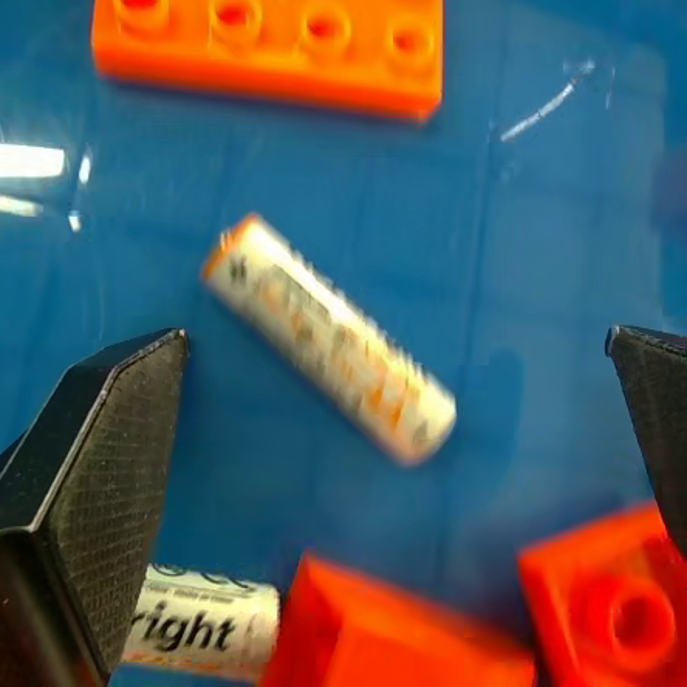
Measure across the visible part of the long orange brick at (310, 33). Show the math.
True size ≈ 6.2 cm
Edge pixels: (92, 33), (443, 33)
Size in pixels = 443 - 92 = 351 px
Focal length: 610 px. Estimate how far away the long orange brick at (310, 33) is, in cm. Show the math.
Depth = focal length × true size / size in pixels = 610 × 6.2 / 351 = 10.8 cm
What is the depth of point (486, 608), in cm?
10.7
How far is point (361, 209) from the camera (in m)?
0.12
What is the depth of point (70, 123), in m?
0.11
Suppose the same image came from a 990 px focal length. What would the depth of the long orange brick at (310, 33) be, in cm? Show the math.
Depth = focal length × true size / size in pixels = 990 × 6.2 / 351 = 17.5 cm
